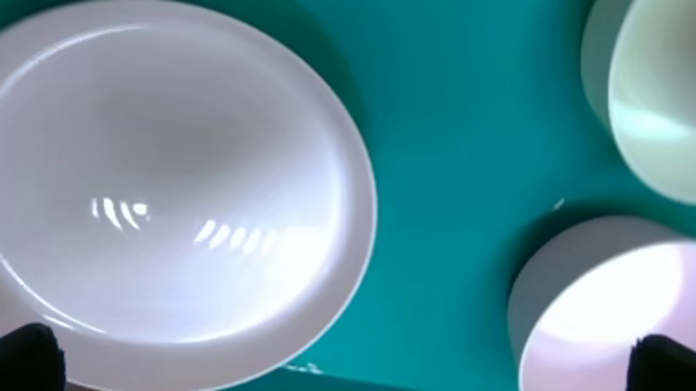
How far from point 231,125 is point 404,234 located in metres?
0.10

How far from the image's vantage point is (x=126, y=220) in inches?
10.52

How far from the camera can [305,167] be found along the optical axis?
0.27 m

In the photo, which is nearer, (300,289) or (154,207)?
(154,207)

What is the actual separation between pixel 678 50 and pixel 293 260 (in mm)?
184

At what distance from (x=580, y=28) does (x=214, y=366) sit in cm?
23.1

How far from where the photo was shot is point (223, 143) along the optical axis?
25.7cm

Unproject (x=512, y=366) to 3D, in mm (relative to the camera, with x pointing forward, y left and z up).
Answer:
(340, -92, -95)

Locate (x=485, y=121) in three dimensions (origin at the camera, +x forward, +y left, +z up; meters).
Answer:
(0.269, -0.062, 0.034)

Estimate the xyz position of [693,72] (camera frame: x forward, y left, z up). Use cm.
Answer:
(20.9, -12.4, 4.4)

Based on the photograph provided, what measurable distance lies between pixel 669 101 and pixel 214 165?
0.614 ft

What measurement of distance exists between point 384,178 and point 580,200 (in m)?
0.10

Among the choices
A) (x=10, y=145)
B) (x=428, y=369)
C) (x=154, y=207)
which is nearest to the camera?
(x=10, y=145)

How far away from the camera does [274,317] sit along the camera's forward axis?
0.970 feet

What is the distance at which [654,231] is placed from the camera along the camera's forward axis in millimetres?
275

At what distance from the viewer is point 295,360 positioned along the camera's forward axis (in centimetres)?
32.1

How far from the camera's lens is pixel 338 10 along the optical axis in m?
0.24

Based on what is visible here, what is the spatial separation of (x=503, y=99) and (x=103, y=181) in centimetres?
18.0

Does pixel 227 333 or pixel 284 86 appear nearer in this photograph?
pixel 284 86

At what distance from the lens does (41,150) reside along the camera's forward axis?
24.7 cm

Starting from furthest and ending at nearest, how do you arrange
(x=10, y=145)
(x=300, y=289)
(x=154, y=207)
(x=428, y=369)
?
(x=428, y=369)
(x=300, y=289)
(x=154, y=207)
(x=10, y=145)

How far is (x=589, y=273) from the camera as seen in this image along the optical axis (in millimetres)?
261

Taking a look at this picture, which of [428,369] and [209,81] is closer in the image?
[209,81]
